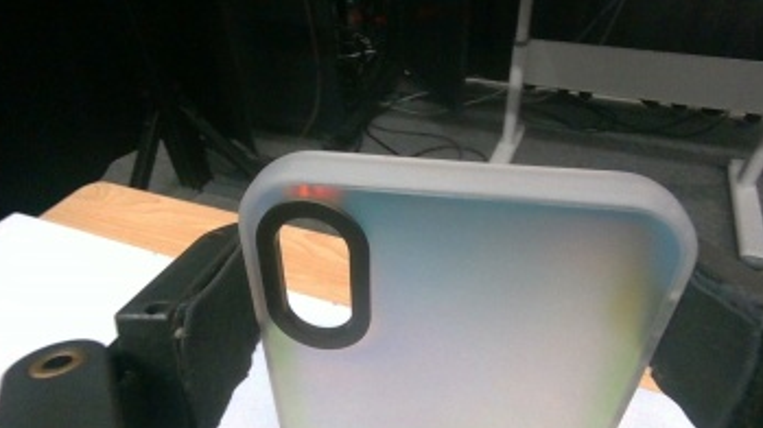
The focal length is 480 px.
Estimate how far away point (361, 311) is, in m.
0.079
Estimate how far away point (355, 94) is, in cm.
176.0
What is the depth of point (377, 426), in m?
0.093
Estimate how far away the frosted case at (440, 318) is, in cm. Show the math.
Actual size ≈ 6.8 cm
Edges: (256, 318), (670, 318)
Size in the image = 670 - 256 = 414 px
Depth = focal length × actual size / size in the image = 480 × 6.8 / 414 = 7.9 cm
